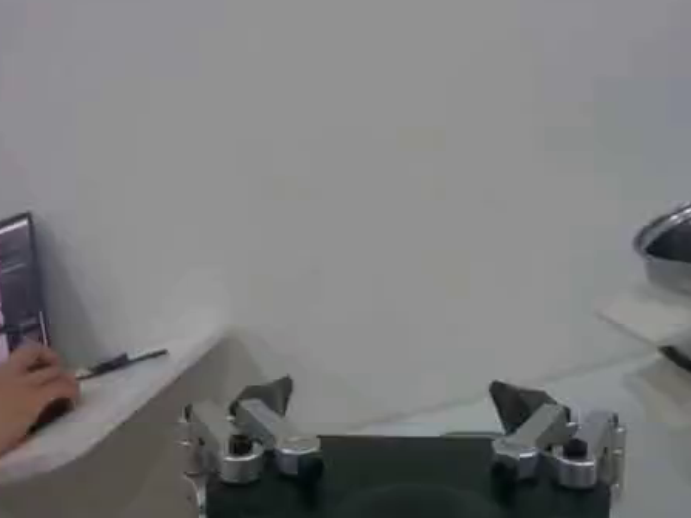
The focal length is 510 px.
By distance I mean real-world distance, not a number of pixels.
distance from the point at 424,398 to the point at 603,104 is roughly 46 centimeters
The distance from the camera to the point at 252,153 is 72 centimeters.
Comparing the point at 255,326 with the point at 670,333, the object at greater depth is the point at 255,326.
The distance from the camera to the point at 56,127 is 77 centimeters.
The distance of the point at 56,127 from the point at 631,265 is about 84 centimeters.
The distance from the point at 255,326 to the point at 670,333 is 58 centimeters.
